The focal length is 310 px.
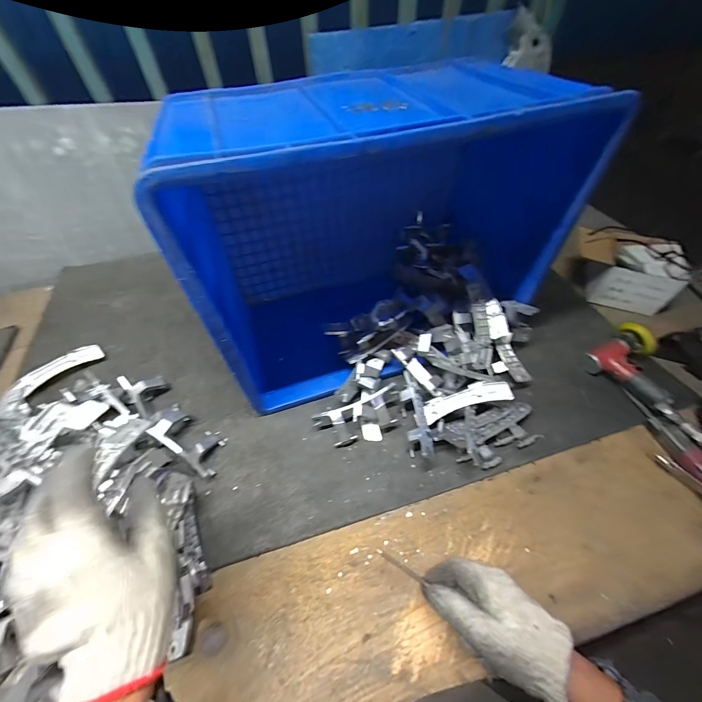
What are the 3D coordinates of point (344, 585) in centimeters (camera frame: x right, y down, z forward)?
(-0.9, 30.5, 40.4)

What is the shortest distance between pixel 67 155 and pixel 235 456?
757 millimetres

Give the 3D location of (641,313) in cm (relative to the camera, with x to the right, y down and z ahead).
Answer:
(63.5, -8.1, 68.2)

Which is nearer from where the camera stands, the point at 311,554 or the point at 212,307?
the point at 212,307

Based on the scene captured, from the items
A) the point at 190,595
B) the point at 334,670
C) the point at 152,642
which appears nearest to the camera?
the point at 152,642

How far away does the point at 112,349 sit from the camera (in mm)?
646

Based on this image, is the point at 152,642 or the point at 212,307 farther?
the point at 212,307

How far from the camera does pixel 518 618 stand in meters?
0.298

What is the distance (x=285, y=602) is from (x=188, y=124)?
0.578 m

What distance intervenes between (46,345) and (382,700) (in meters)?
0.873

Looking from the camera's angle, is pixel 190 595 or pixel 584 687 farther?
pixel 190 595

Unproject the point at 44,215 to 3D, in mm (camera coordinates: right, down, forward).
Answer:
(-728, -322, 741)

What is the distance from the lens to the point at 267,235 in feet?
2.044

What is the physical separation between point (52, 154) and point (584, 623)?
1.222 m

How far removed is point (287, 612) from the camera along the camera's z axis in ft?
1.268

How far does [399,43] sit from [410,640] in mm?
1115

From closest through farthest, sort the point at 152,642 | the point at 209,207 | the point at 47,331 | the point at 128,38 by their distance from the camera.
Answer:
1. the point at 152,642
2. the point at 209,207
3. the point at 128,38
4. the point at 47,331

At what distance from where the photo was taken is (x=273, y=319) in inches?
29.12

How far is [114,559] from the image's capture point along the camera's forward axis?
0.761 feet

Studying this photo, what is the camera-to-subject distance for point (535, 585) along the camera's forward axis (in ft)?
1.296

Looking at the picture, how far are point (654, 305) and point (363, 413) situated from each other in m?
0.636

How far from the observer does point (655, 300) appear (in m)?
0.616

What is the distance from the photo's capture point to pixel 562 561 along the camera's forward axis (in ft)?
1.349
